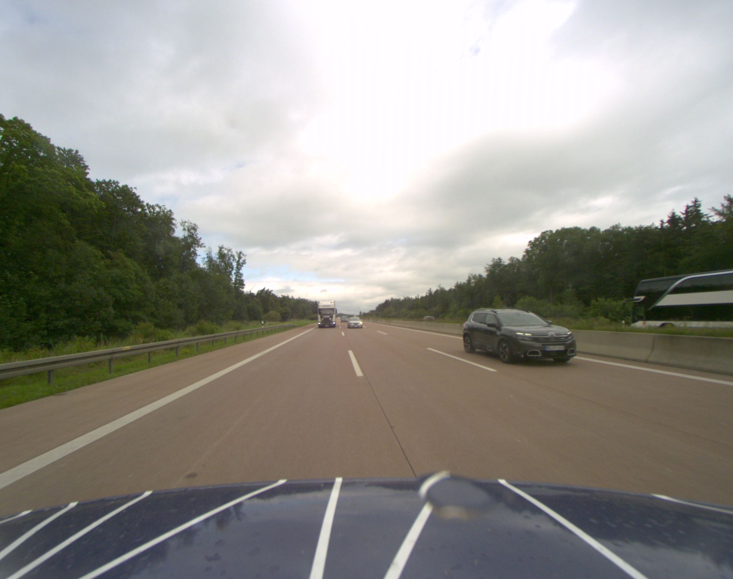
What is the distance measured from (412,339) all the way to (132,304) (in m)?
41.8

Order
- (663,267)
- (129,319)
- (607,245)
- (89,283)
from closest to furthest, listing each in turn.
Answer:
(89,283), (129,319), (663,267), (607,245)

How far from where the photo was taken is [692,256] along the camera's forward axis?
220 feet

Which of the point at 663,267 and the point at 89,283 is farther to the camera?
the point at 663,267

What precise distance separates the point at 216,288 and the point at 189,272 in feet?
26.2

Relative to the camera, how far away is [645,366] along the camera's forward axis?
9472mm

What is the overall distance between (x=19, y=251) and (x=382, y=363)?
4174 cm

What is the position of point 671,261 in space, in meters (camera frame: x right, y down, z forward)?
(62.78, -5.34, 73.12)

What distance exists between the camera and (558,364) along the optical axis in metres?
10.2

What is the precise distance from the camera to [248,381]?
7965mm

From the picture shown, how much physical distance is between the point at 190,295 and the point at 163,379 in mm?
53445

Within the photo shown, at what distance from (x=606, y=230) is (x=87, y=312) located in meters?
106

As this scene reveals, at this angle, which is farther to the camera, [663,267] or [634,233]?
[634,233]

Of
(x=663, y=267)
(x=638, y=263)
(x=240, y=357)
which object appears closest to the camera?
(x=240, y=357)

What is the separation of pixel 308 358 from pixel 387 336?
1246 cm

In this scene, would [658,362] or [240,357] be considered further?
[240,357]

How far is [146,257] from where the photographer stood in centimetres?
6383

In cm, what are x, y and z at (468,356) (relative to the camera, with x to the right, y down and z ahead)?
(377, 256, 1221)

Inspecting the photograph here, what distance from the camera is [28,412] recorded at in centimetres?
536

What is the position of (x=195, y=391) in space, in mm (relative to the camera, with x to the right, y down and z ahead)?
(-4180, 2457, 7110)

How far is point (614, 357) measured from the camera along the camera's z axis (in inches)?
415

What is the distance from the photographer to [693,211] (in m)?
74.9

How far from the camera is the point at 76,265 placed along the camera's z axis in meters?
33.6
